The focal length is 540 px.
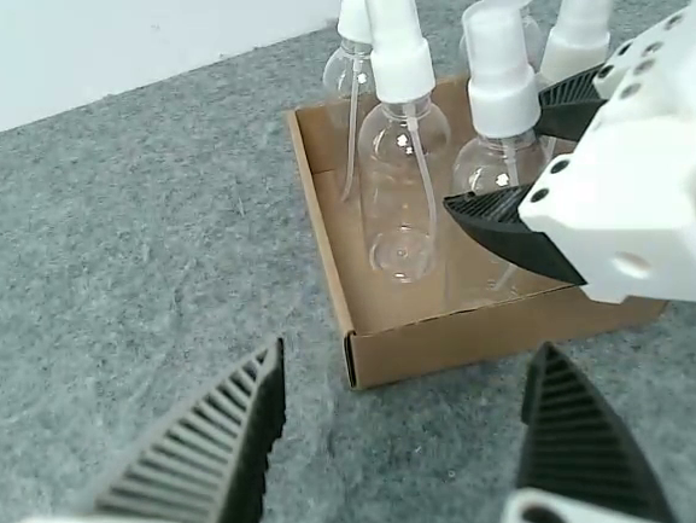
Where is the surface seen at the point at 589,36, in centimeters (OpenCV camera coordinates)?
(10.4, -9.7, 23.7)

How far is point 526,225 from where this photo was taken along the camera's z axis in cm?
15.4

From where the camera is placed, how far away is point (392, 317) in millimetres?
289

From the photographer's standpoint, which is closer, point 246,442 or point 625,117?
point 246,442

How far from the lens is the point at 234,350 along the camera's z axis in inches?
10.53

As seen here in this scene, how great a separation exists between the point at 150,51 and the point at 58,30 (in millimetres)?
68

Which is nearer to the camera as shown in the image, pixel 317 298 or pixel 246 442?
pixel 246 442

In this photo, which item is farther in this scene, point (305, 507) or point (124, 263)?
point (124, 263)

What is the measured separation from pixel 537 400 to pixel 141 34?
1.473ft

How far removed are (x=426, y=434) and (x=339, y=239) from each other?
5.24 inches

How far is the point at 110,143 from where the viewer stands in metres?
0.40

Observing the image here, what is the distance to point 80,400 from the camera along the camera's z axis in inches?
10.32

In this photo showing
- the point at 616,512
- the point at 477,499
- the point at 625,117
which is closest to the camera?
the point at 616,512

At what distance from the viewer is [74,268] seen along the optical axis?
1.067 feet

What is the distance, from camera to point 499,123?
0.22 metres

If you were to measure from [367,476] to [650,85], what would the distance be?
0.569ft

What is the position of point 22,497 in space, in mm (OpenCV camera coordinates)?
(-143, 103, 238)

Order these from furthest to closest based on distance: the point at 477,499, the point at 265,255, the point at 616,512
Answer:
the point at 265,255 → the point at 477,499 → the point at 616,512

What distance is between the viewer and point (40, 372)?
0.28 meters

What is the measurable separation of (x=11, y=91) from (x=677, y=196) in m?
0.48

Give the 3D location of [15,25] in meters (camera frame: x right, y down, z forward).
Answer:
(-0.248, -0.175, 0.406)

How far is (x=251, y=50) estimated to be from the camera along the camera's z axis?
1.611ft

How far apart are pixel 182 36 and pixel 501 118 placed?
339 millimetres
